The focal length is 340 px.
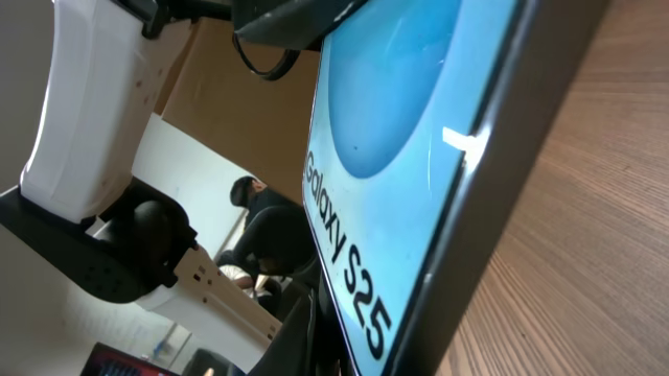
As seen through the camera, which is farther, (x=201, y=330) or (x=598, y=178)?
(x=598, y=178)

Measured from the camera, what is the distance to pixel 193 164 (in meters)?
2.533

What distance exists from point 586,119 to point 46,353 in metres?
3.664

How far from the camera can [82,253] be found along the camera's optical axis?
273 millimetres

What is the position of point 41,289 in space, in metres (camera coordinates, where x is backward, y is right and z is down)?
(-2.471, -2.133, 0.755)

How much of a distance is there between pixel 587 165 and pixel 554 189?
0.143 ft

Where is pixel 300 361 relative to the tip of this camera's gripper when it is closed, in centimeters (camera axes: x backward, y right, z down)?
(3.4, -0.5, -0.4)

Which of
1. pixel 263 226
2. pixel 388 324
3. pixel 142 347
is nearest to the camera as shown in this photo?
pixel 388 324

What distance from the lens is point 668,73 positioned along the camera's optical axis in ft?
1.189

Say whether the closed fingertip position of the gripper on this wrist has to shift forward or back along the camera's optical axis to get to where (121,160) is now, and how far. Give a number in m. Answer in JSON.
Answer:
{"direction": "forward", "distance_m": 0.180}

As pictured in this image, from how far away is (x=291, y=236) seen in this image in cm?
142.1

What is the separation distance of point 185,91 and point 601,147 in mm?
830

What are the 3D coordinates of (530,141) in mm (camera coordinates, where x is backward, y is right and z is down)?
(-30, 18, -4)

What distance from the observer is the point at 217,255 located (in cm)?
273.2

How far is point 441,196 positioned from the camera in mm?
34

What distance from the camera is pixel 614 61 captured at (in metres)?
0.438

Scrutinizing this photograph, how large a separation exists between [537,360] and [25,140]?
2.577 m

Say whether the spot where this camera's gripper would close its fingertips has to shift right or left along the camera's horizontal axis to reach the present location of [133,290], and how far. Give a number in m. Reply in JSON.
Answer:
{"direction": "left", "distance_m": 0.172}

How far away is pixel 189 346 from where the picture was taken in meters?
2.804

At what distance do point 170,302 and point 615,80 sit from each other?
0.568 metres

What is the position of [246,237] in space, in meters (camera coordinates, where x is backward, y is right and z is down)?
(-1.431, -0.358, 0.212)

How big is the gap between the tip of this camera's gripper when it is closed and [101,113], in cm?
21.9

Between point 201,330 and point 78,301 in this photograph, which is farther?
point 78,301

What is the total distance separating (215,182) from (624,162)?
8.223 feet

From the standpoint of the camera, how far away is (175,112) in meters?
0.856

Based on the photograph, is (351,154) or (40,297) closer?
(351,154)

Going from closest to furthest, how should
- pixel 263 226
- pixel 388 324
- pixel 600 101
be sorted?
pixel 388 324 → pixel 600 101 → pixel 263 226
